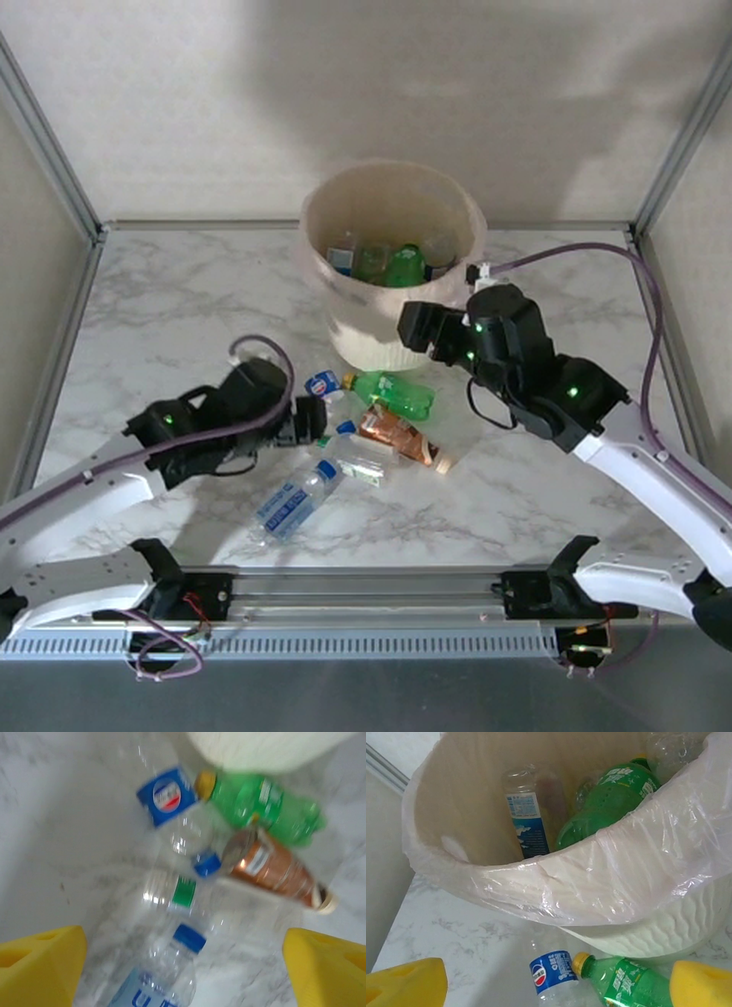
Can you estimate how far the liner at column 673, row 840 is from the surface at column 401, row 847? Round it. Around 33 inches
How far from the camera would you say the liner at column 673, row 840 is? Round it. Around 5 inches
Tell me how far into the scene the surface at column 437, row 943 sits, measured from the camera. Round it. Around 23 inches
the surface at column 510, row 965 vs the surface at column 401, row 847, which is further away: The surface at column 401, row 847
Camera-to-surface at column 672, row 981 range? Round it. Around 4 inches
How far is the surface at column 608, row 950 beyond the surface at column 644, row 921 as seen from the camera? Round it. Around 4 inches
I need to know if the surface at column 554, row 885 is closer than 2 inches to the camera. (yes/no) No
